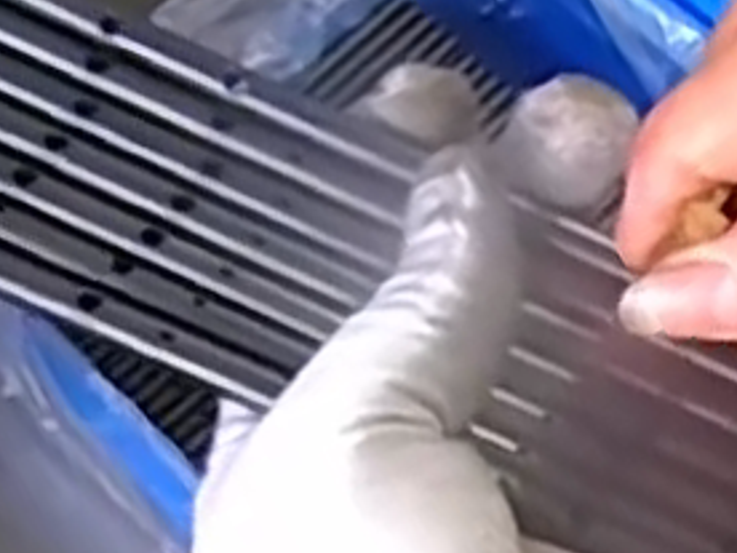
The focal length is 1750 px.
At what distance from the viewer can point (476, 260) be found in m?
0.278

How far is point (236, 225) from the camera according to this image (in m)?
0.301

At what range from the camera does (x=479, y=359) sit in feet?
0.899

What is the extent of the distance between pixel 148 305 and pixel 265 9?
0.498 metres

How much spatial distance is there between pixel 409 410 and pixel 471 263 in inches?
1.16

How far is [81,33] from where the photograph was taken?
0.308 m

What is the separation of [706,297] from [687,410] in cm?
4.0

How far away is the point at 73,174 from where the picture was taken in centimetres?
30.3

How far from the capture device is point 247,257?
30.0 cm

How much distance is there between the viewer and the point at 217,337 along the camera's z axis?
0.292 metres

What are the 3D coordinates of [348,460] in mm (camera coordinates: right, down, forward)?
(-3, 26, 247)

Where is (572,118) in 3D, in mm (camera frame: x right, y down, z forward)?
(35, -27, 296)

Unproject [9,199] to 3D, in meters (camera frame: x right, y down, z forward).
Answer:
(-0.060, -0.013, 0.301)

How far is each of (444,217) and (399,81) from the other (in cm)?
3.4

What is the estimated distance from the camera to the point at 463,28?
82.3 centimetres

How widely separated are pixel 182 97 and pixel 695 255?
9.7 cm

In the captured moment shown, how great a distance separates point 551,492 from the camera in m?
0.284

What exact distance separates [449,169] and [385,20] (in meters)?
0.529
